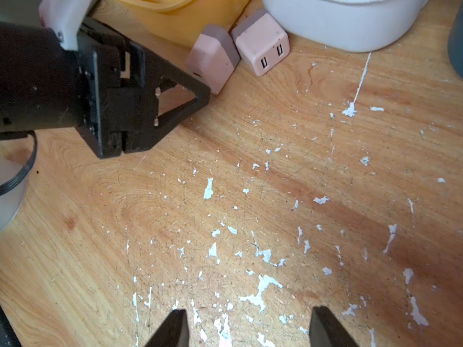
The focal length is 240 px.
Question: What move do the gripper fingers need, in their own frame, to reach the white bin at [351, 20] in cm? A rough figure will do.
Answer: 7 cm right, 11 cm up and 15 cm forward.

